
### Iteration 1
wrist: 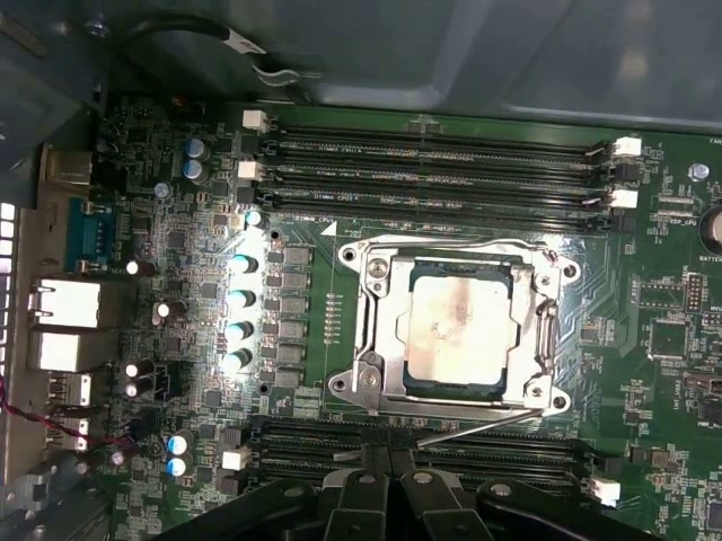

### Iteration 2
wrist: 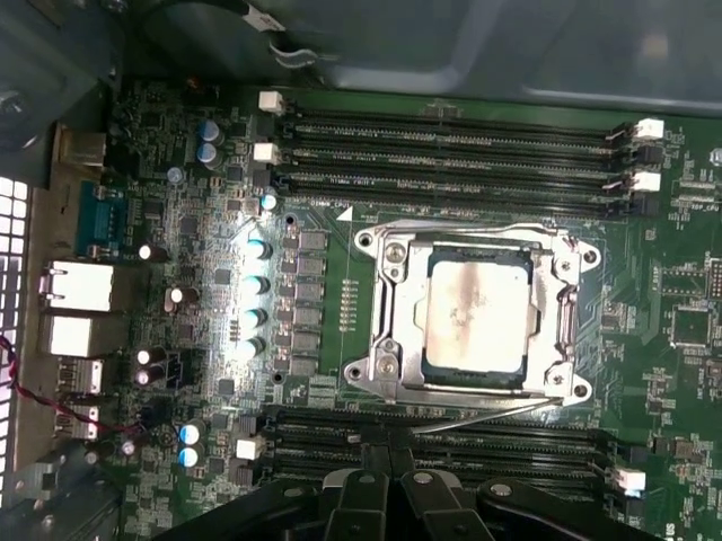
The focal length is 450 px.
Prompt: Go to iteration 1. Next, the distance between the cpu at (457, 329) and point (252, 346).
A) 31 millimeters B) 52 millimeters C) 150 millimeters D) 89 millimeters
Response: D)

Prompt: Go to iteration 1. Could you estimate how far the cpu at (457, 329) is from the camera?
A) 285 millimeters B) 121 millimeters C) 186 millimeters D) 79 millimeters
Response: C)

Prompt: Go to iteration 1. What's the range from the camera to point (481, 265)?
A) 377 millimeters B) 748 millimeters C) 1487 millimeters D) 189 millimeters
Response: D)

